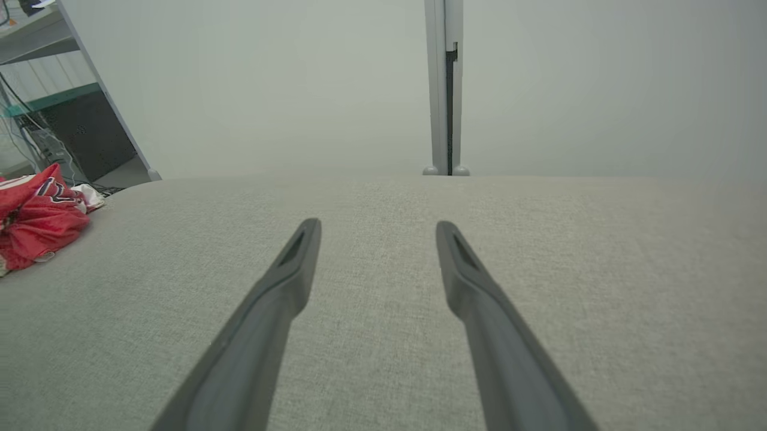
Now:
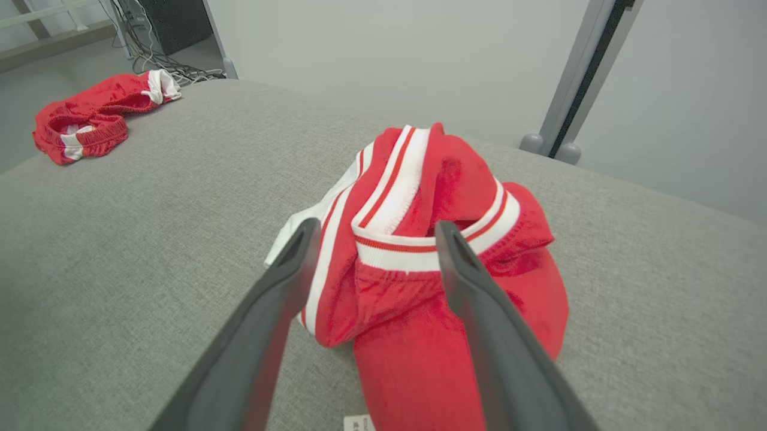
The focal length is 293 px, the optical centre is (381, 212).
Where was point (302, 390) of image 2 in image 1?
hidden
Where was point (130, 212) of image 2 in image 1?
[59, 301]
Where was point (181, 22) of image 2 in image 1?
[102, 149]
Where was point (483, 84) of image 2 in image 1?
[377, 138]
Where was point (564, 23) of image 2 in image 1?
[418, 80]
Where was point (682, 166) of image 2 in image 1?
[544, 159]
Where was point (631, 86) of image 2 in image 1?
[482, 112]
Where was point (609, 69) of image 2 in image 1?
[461, 104]
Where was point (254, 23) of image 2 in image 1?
[172, 133]
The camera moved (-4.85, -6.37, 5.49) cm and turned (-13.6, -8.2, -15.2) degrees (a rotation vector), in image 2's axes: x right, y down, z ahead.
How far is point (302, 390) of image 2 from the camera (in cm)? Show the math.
Same point in image 1: hidden, so can't triangulate
Depth ≈ 16.2 cm
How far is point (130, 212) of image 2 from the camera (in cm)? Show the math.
Same point in image 1: (59, 301)
Lens distortion: too large to triangulate
Depth ≈ 26.7 cm
